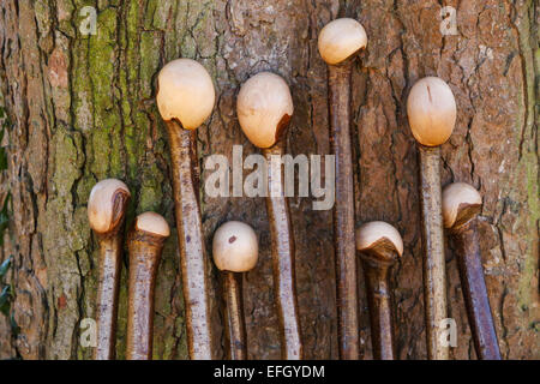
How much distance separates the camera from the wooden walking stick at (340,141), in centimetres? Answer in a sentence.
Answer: The z-distance from the camera to the wooden walking stick at (340,141) is 71.7 centimetres.
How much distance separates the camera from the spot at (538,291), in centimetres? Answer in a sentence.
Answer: The z-distance from the camera to the spot at (538,291) is 78.1 centimetres.
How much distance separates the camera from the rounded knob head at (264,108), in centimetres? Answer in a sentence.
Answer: The z-distance from the camera to the rounded knob head at (264,108) is 70.2 centimetres.
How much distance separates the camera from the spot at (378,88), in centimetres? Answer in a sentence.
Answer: The z-distance from the camera to the spot at (378,88) is 75.4 centimetres.
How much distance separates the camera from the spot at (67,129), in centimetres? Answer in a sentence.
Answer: The z-distance from the camera to the spot at (67,129) is 75.4 centimetres.
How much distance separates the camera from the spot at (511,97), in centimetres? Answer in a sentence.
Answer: The z-distance from the camera to the spot at (511,97) is 76.0 centimetres.
